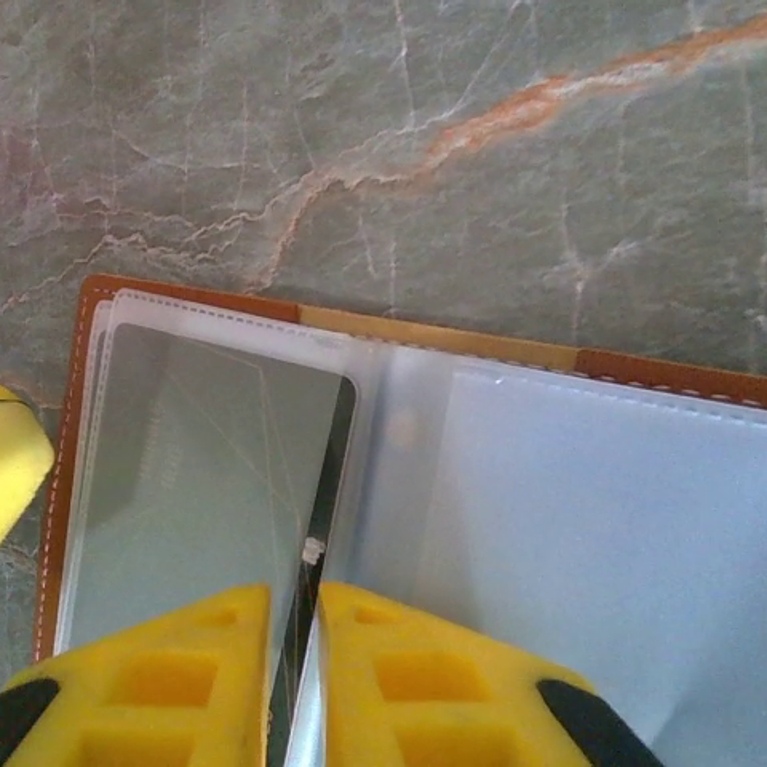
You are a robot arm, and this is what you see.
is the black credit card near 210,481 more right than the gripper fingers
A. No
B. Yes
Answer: A. No
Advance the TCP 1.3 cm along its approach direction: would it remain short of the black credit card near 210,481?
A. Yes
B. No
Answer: A. Yes
